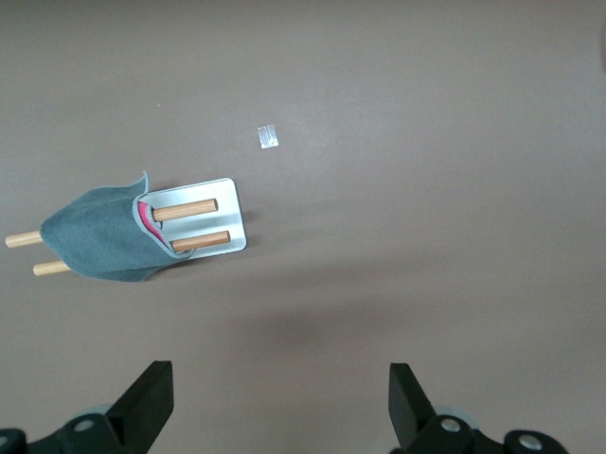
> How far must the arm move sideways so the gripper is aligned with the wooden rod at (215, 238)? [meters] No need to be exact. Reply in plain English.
Centering the tool tip on the wooden rod at (215, 238) calls for a sideways translation of 0.10 m left.
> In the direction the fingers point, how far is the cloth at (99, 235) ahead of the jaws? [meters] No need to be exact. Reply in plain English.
The cloth at (99, 235) lies ahead of the gripper tips, along the gripper axis, by 0.24 m.
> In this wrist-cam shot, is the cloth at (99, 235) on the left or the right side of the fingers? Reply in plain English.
Aligning the TCP with the cloth at (99, 235) requires a shift to the left.
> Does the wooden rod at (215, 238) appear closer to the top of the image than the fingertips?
Yes.
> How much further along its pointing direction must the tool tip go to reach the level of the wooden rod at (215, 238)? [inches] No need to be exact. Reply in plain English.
Along where the gripper points, the separation between its tips and the wooden rod at (215, 238) is 11 in.
